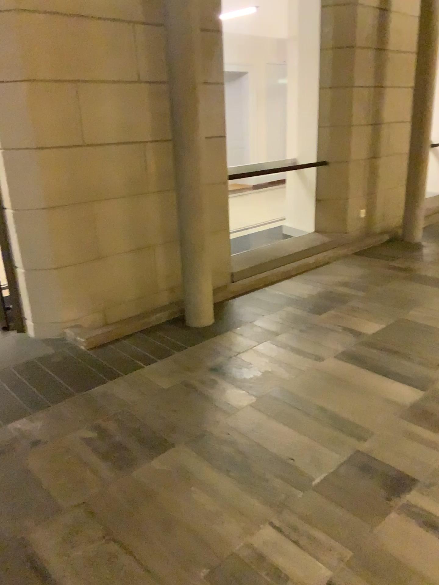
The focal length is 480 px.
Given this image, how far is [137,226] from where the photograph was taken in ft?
12.3

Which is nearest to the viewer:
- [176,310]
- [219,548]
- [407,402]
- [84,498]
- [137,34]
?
[219,548]

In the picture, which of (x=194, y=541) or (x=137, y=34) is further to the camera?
(x=137, y=34)

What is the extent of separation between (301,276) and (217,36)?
220 cm

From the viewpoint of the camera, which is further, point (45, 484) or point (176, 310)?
point (176, 310)

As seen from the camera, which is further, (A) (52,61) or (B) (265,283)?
(B) (265,283)

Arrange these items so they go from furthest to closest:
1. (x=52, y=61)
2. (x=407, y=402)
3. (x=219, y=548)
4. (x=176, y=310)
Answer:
(x=176, y=310) > (x=52, y=61) > (x=407, y=402) > (x=219, y=548)

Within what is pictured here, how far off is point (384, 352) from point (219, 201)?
5.88ft

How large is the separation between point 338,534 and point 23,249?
8.63ft

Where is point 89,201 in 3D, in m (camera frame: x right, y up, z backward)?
(-0.91, 0.60, -3.41)

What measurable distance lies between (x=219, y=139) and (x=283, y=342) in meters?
1.89

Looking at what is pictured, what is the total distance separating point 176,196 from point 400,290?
2065 mm

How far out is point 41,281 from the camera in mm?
3396

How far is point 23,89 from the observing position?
2977mm

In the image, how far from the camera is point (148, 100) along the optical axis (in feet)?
11.8

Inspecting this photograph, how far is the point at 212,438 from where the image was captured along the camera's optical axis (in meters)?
2.32

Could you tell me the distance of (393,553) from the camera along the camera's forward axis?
1.68m

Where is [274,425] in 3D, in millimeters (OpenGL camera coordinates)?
(277, -690, -2406)

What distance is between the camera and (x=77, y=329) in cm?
351

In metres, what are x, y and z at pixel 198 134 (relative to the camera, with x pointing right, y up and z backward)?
(-0.14, 1.06, -3.41)

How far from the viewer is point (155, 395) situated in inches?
106

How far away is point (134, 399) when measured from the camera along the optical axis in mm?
2664

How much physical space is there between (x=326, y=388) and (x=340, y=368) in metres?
0.26
